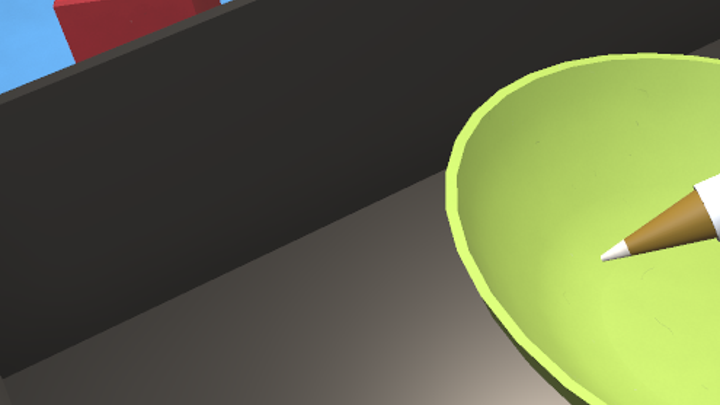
the point at (418, 61) camera range: 458 mm
depth of the point at (384, 165): 485 mm
the point at (165, 327) distance to camera: 466 mm
